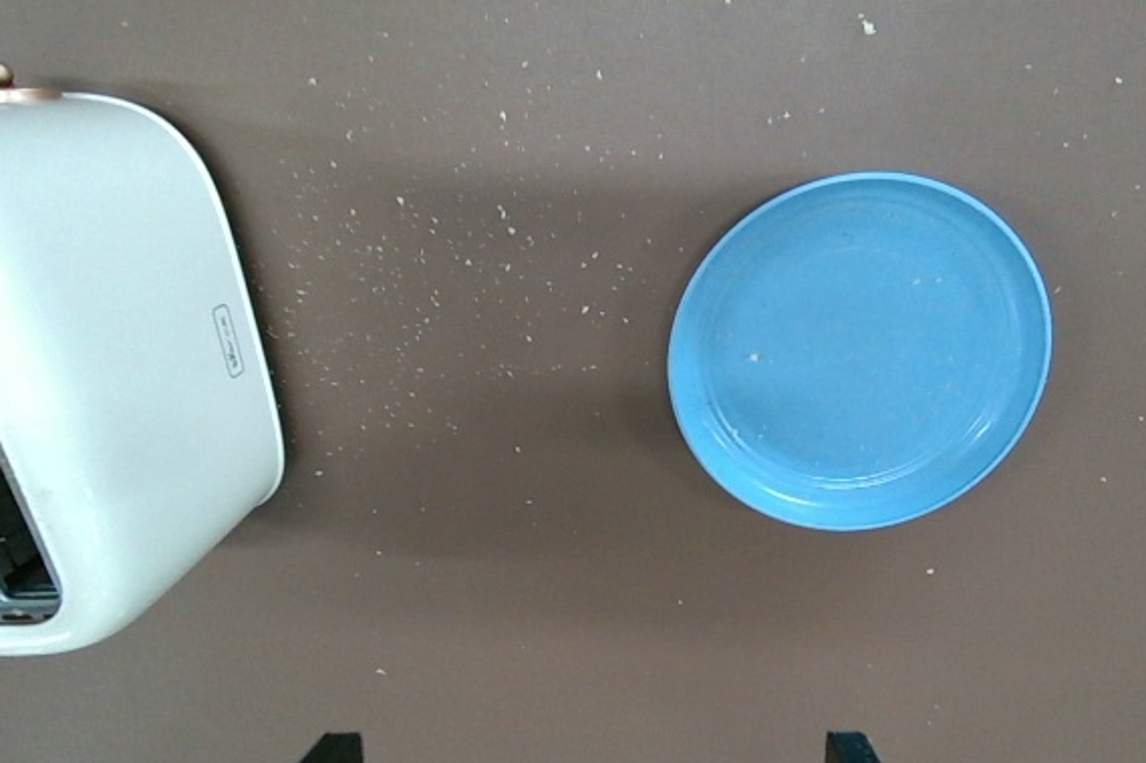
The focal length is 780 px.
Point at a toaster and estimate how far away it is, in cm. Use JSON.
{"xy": [117, 365], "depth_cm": 32.1}
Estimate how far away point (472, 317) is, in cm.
43.3
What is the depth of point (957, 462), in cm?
43.9
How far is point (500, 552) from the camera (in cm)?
50.1
